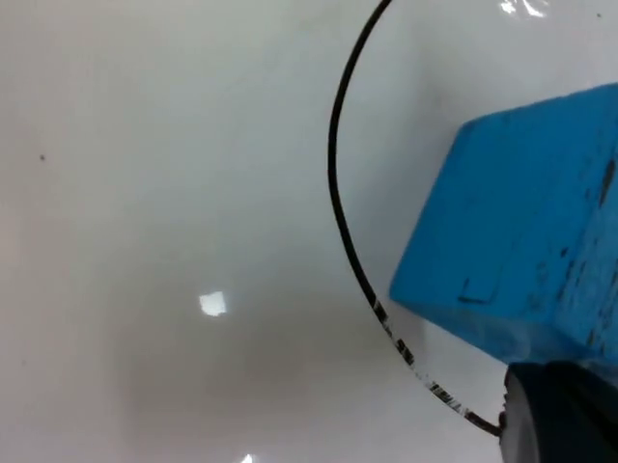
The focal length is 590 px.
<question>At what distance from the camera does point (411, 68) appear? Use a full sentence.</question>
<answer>Relative to the camera, point (411, 68) sits at a depth of 173 mm.</answer>
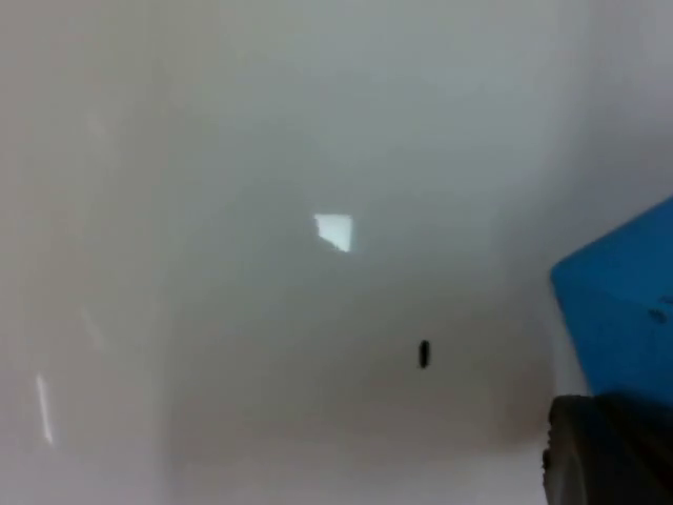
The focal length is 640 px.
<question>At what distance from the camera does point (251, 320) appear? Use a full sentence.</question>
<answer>Relative to the camera, point (251, 320) sits at a depth of 125 mm.</answer>
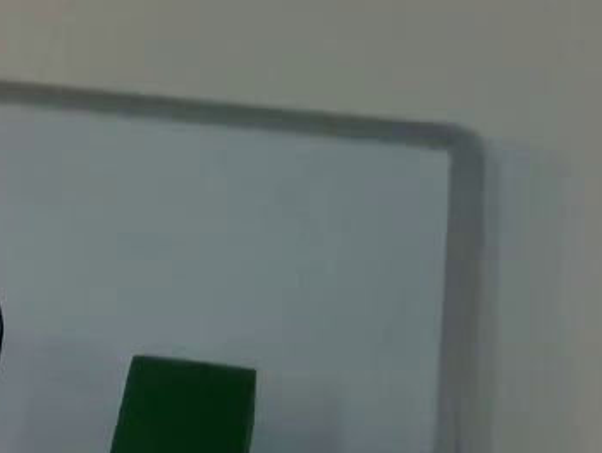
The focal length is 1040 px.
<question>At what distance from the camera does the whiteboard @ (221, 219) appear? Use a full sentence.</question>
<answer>Relative to the camera, the whiteboard @ (221, 219) sits at a depth of 496 mm.</answer>
